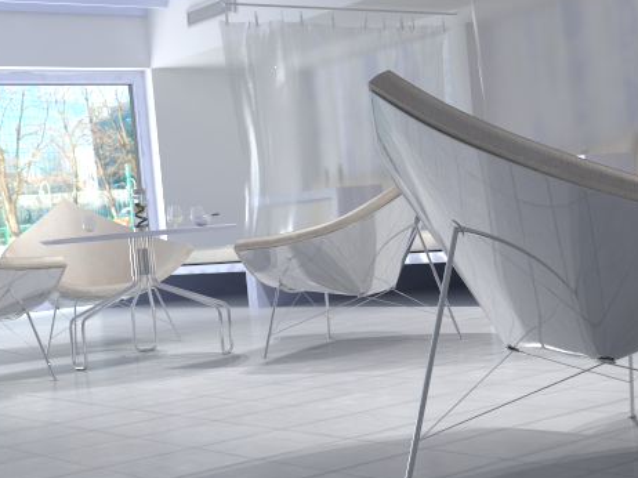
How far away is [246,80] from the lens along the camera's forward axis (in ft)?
26.0

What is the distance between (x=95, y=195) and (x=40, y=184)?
1.95 feet

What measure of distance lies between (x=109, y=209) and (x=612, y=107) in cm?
679

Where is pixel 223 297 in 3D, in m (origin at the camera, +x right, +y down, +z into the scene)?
(-0.76, 0.46, 9.69)

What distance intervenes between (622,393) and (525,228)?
1174 millimetres

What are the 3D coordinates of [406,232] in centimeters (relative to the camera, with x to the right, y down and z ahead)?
(34, -2, 480)

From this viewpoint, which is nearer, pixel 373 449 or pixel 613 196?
pixel 613 196

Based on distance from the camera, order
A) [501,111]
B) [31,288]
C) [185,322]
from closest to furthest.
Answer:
[31,288] < [501,111] < [185,322]

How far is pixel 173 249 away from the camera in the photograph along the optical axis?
610 cm

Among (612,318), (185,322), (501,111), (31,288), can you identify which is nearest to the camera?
(612,318)

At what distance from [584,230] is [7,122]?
34.2 feet

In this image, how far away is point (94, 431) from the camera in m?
3.27

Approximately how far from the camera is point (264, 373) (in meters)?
4.24

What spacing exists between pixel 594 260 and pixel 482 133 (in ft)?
0.92

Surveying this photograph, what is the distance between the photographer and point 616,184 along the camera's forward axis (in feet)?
6.32

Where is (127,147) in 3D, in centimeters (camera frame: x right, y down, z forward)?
(-195, -94, 1256)

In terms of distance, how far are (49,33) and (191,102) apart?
56.2 inches

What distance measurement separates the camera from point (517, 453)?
2451mm

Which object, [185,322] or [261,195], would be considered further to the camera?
[261,195]

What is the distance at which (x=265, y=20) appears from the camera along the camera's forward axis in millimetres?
9298

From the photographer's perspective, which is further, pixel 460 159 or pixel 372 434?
pixel 372 434

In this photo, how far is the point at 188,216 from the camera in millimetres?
10890

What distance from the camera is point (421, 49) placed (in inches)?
352
